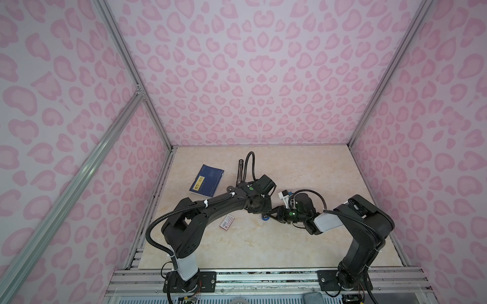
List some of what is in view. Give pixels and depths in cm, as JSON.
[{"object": "aluminium front rail frame", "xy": [402, 284], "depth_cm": 74.5}]
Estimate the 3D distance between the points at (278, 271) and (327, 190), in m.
0.482
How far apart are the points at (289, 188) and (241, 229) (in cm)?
33.8
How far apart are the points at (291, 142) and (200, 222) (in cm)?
93.2
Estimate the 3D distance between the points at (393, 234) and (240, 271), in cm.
75.1
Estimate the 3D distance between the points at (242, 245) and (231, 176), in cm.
37.1
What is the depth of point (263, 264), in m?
0.793
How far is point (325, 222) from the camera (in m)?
0.663
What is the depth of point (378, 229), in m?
0.485
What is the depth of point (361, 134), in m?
1.168
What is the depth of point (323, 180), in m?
1.068
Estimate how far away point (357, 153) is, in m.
1.226
